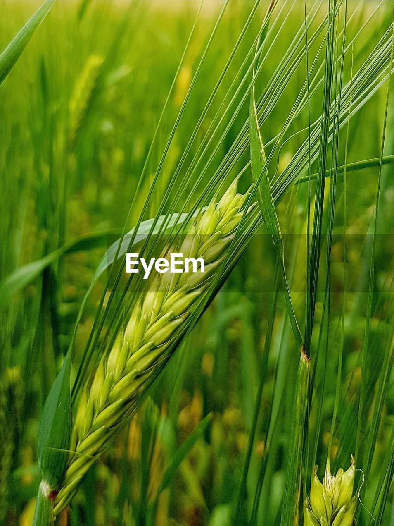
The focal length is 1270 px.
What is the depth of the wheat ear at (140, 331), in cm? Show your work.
Endpoints: (218, 200), (56, 515)
Real span ~ 8.4 cm
Span in pixels = sqrt((218 - 56)**2 + (515 - 200)**2) = 354 px
Distance = focal length * real span / span in pixels = 1270 * 8.4 / 354 = 30.1 cm
